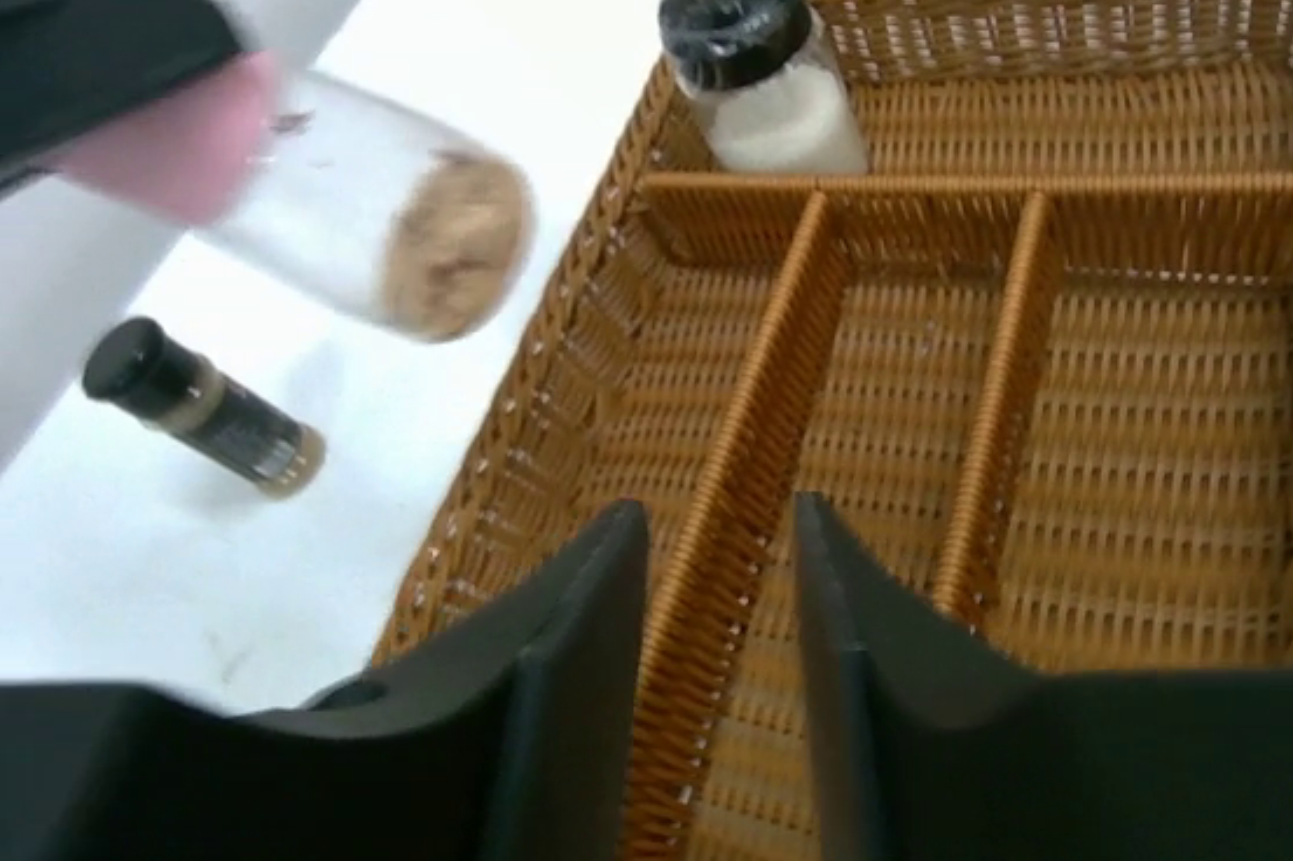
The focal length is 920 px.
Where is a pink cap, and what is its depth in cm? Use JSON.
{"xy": [176, 155], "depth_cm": 20.5}
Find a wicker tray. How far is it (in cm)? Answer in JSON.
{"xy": [1069, 352], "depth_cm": 34.2}
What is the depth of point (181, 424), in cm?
41.2
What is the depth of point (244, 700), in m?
0.406
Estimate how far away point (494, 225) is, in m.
0.250
